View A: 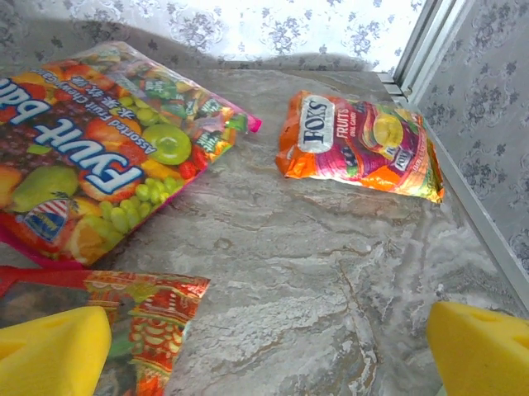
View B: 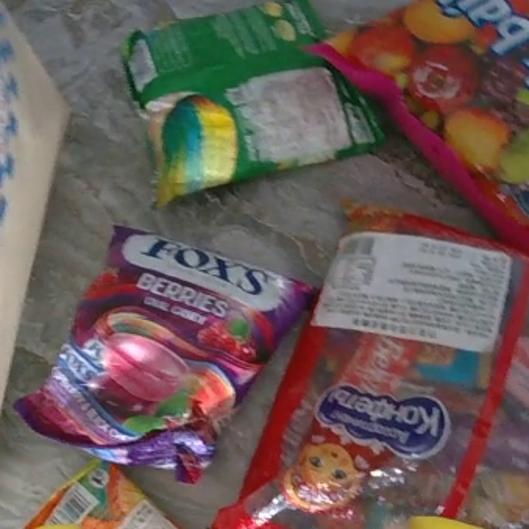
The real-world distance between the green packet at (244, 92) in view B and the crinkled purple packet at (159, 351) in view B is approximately 7.0 inches.
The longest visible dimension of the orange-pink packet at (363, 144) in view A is 6.2 inches.
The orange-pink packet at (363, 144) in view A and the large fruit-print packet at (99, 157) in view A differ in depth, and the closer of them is the large fruit-print packet.
